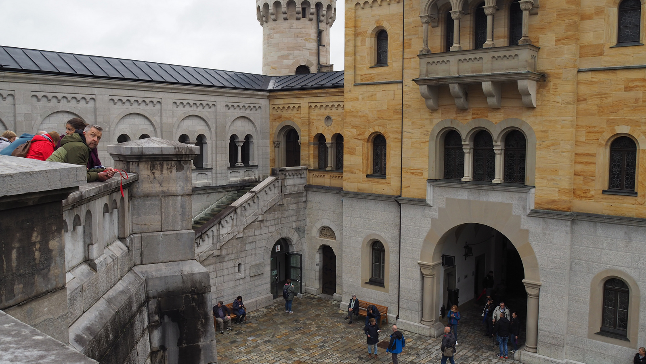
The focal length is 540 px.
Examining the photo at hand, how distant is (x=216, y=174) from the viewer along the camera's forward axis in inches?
1041

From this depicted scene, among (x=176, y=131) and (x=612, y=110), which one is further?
(x=176, y=131)

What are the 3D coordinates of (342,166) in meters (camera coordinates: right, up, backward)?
(0.96, 0.76, -26.36)

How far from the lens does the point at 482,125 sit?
62.6ft

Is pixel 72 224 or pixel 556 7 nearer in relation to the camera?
pixel 72 224

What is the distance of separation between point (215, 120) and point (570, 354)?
18.2 meters

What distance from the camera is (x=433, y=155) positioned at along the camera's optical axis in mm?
20516

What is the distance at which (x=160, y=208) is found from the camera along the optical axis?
656 cm

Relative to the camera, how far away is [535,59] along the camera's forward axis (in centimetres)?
1758

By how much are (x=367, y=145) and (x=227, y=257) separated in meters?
7.66

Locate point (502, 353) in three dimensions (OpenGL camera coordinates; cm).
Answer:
(636, -606, -1905)

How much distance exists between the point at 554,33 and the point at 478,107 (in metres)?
3.38

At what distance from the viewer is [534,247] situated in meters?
18.3

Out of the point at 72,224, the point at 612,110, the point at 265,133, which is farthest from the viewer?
the point at 265,133

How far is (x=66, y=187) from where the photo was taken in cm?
359

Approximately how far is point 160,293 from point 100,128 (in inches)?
80.2

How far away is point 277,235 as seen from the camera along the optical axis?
83.2 ft

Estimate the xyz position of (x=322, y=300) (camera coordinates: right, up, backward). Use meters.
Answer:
(-0.03, -5.68, -25.86)

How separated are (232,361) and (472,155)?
37.2 feet

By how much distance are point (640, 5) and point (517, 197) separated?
691cm

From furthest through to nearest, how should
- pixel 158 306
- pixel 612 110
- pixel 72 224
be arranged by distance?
pixel 612 110 → pixel 158 306 → pixel 72 224

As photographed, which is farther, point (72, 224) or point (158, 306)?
point (158, 306)

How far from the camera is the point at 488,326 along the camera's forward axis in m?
20.7
